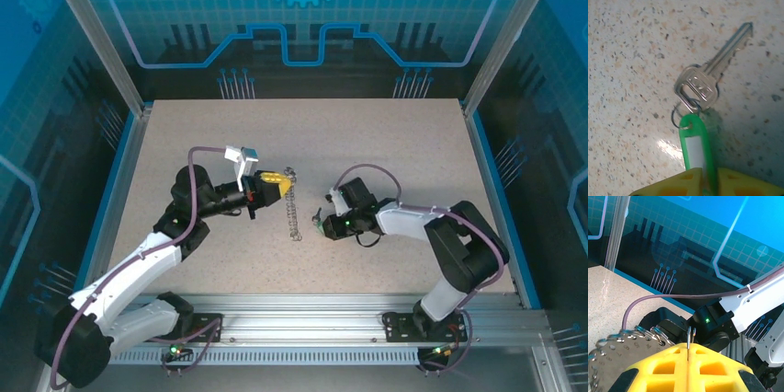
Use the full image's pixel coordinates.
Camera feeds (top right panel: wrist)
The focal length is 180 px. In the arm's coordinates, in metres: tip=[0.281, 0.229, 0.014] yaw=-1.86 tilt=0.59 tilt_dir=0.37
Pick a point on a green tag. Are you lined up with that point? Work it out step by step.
Green tag: at (694, 147)
Going straight down, the gripper lands at: (709, 176)
Offset right in the image ≈ -0.007 m
Offset up in the image ≈ 0.014 m
Image right, in the arm's axes = (cos(yaw), sin(yaw)) = (cos(-1.86), sin(-1.86)) = (-0.285, -0.958)
Image up, in the arm's axes = (-sin(yaw), cos(yaw)) = (0.958, -0.285)
Move = offset right * image right + offset up * image up = -0.007 * (-0.285, -0.958) + 0.014 * (0.958, -0.285) = (0.015, 0.003) m
Target = tip + move = (0.281, 0.229) + (0.015, 0.003) = (0.296, 0.232) m
Distance to move = sqrt(0.015^2 + 0.003^2) = 0.015 m
Lined up (within 0.02 m)? 0.015 < 0.02, so yes
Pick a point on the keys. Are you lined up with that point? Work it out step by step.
Keys: at (711, 76)
Going straight down, the gripper lands at: (709, 176)
Offset right in the image ≈ 0.000 m
Offset up in the image ≈ 0.052 m
Image right, in the arm's axes = (cos(yaw), sin(yaw)) = (cos(-1.86), sin(-1.86)) = (-0.285, -0.958)
Image up, in the arm's axes = (-sin(yaw), cos(yaw)) = (0.958, -0.285)
Move = offset right * image right + offset up * image up = 0.000 * (-0.285, -0.958) + 0.052 * (0.958, -0.285) = (0.050, -0.015) m
Target = tip + move = (0.281, 0.229) + (0.050, -0.015) = (0.331, 0.214) m
Distance to move = sqrt(0.050^2 + (-0.015)^2) = 0.052 m
Lined up (within 0.02 m)? 0.052 >= 0.02, so no
